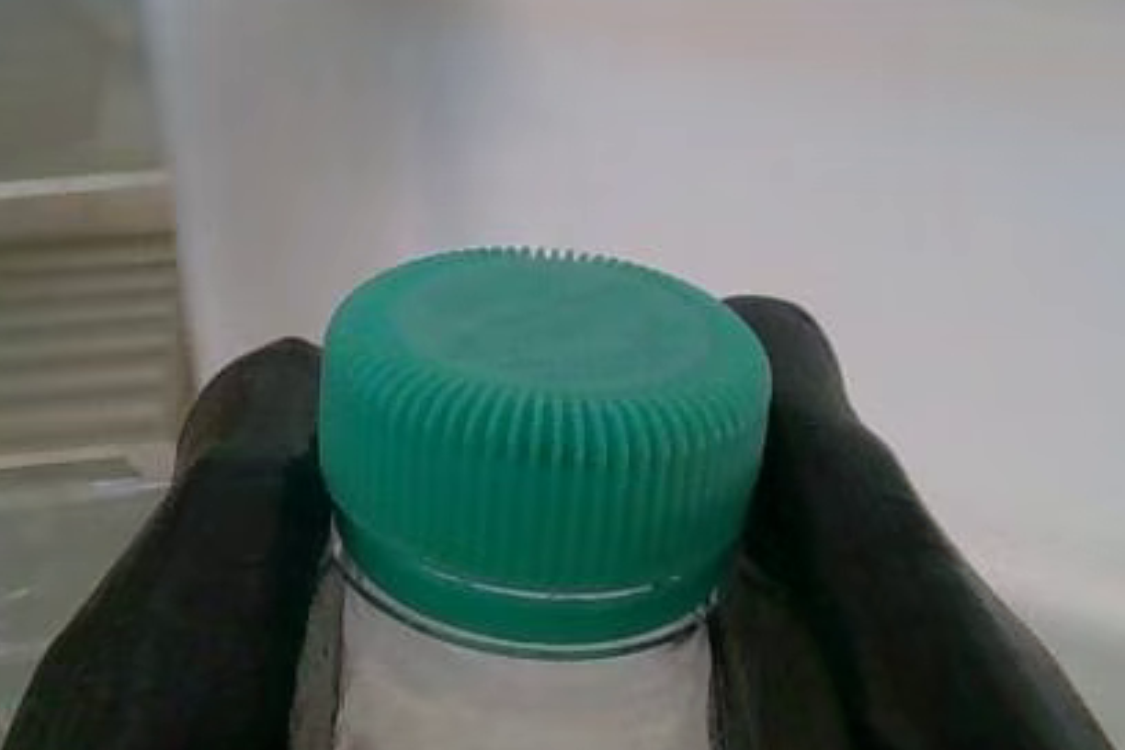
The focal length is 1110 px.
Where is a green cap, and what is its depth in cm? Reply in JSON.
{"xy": [541, 423], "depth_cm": 6.4}
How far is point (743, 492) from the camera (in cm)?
7.0
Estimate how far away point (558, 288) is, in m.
0.082
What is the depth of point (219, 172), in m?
0.269
